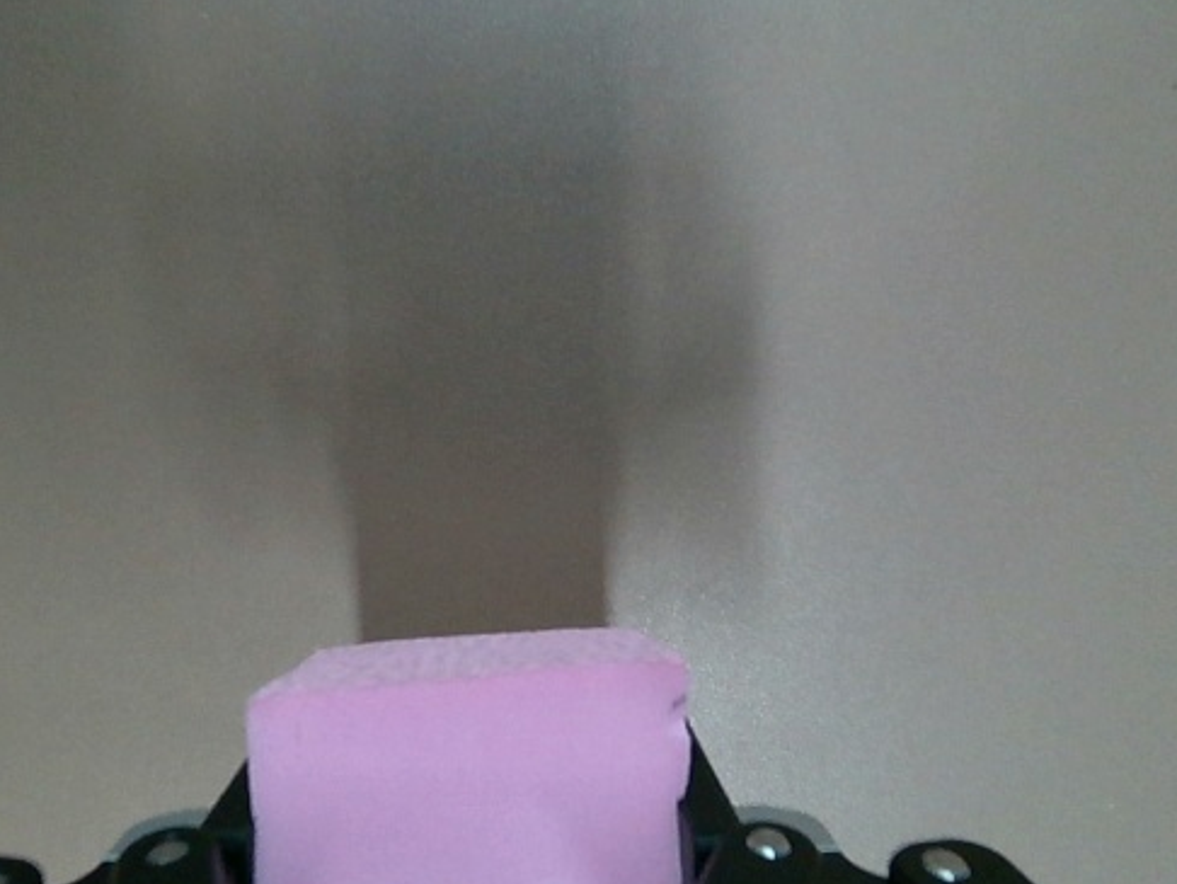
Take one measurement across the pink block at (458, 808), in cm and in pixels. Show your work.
True span: about 5.4 cm
Opposite edges: (255, 808), (674, 808)
Apparent span = 674 - 255 = 419 px
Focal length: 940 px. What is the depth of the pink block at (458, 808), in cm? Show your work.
Distance from the camera = focal length * true span / apparent span = 940 * 5.4 / 419 = 12.1 cm
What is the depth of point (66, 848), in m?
0.236
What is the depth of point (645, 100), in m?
0.222
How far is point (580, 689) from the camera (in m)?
0.122
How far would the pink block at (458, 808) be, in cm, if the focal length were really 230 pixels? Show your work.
Distance from the camera = focal length * true span / apparent span = 230 * 5.4 / 419 = 3.0 cm
